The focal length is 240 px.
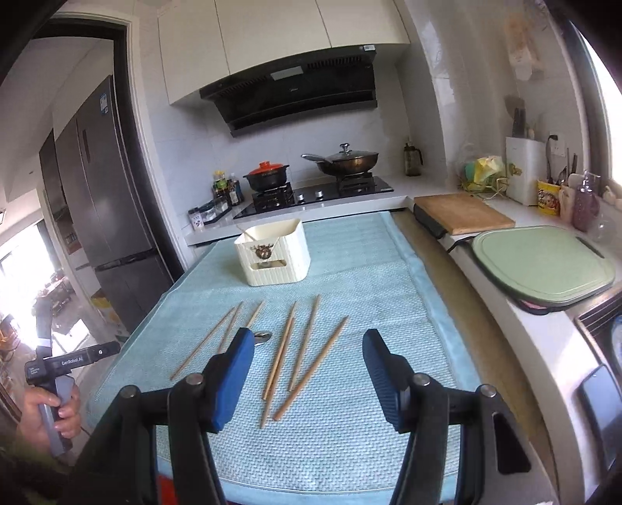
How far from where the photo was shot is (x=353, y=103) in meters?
1.094

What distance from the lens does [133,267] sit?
1156 mm

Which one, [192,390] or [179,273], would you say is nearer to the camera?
[192,390]

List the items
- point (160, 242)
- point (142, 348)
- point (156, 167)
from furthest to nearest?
1. point (160, 242)
2. point (156, 167)
3. point (142, 348)

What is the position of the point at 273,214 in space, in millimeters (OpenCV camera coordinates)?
(-146, -235, 1006)

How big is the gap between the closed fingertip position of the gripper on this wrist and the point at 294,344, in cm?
30.3

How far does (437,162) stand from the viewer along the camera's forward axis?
937 millimetres

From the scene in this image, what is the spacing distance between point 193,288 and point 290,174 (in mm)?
1028

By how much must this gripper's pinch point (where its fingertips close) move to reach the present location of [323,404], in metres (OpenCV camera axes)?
(0.022, 0.154, 0.166)

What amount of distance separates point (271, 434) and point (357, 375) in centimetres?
15.3

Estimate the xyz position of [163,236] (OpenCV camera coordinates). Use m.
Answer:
(-0.705, -0.157, 1.012)

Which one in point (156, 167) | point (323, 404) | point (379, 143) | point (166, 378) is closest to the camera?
point (323, 404)

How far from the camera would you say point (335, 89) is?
102.0cm

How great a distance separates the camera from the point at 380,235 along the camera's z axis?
738mm

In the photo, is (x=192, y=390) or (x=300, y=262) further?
(x=300, y=262)

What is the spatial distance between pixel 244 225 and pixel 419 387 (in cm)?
101.6

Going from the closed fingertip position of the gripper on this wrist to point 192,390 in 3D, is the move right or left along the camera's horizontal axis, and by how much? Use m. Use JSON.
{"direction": "left", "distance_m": 0.041}

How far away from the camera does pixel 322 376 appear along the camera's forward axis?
1.117 feet

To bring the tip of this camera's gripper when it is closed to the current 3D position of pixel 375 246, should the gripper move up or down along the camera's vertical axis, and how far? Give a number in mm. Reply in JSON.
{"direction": "up", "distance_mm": 101}

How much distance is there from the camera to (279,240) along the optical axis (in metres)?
0.546

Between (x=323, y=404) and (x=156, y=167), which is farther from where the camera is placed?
(x=156, y=167)

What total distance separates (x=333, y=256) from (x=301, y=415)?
466 millimetres

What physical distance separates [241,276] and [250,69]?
992 millimetres

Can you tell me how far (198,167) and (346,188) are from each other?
873 mm

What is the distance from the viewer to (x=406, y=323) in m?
0.397

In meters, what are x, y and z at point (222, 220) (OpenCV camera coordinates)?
(-0.437, -0.250, 1.163)

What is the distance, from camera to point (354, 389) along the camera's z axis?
307 millimetres
